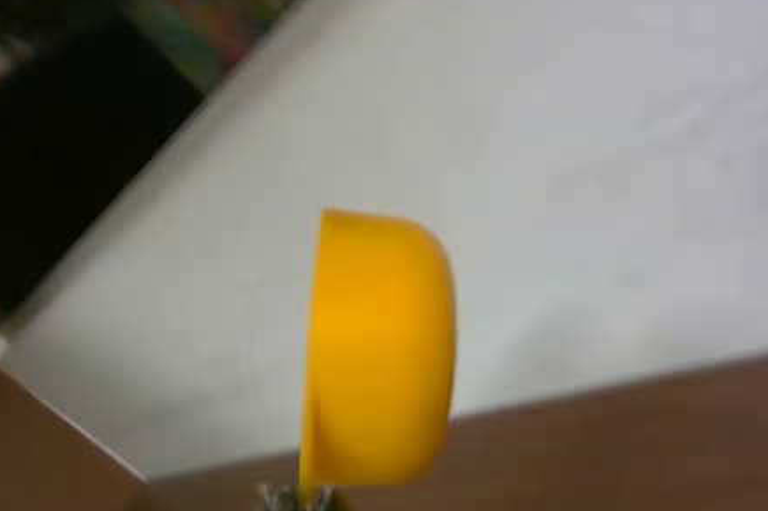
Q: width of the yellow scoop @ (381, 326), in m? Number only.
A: 0.026
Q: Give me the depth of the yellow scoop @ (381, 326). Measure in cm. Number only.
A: 9.5
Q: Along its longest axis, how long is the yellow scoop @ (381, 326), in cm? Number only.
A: 4.9
